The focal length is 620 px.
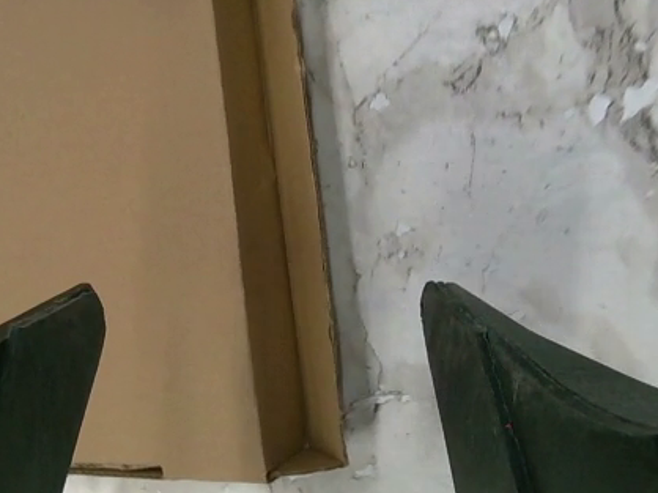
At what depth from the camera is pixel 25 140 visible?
0.231 meters

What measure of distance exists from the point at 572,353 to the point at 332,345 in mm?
116

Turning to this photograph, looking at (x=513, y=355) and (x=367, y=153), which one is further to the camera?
(x=367, y=153)

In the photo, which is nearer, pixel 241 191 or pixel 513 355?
pixel 513 355

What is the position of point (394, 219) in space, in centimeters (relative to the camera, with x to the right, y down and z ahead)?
(2.2, -0.9, 20.9)

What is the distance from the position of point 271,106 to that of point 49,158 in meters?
0.088

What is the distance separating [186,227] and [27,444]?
0.350 feet

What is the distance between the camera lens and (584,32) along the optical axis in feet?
0.610

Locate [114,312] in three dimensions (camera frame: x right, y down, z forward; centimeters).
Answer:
(-7.6, 2.3, 21.5)

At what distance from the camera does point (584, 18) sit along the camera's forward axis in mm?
186

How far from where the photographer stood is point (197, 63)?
200mm

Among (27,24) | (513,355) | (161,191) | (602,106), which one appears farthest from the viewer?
(27,24)

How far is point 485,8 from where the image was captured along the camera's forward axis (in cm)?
19.7

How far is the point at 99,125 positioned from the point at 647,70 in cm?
17.8

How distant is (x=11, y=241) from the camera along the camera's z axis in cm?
23.4

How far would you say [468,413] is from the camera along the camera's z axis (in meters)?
0.119

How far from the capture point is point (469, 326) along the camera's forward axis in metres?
0.116

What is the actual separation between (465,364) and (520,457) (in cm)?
2.7

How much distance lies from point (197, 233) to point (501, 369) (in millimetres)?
125

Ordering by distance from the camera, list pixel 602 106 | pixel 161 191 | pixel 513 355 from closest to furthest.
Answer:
pixel 513 355, pixel 602 106, pixel 161 191

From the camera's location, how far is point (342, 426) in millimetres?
218

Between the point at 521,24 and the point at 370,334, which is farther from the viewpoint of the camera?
the point at 370,334

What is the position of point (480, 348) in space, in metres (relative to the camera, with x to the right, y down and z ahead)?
(0.026, 0.018, 0.110)
